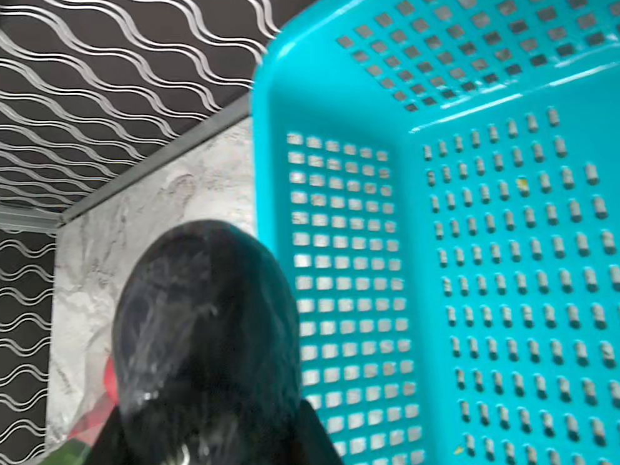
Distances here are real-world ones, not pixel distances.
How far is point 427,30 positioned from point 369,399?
176 mm

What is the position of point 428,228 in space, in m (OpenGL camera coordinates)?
(0.066, 0.004, -0.276)

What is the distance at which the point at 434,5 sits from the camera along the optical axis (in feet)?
0.656

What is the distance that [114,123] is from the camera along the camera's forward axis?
45.3 cm

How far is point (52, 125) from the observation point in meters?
0.438

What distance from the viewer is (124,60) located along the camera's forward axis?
1.156 ft

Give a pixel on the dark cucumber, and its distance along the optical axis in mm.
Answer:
(206, 318), 69 mm

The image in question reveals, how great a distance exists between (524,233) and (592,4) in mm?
101

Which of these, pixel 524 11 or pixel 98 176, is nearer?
pixel 524 11

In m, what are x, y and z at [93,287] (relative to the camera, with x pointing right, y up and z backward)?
(-0.311, -0.076, -0.560)

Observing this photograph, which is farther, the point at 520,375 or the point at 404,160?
the point at 404,160

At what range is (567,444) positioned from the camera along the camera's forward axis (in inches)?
9.21

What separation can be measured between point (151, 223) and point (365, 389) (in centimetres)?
33.6

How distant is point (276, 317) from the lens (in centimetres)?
7.9

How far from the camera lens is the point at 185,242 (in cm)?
7.5

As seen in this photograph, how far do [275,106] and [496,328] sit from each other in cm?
15.9

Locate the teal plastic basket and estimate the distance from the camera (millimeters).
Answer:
(344,278), 249 millimeters

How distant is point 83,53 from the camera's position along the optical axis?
33.3 centimetres

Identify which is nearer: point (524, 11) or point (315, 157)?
point (524, 11)
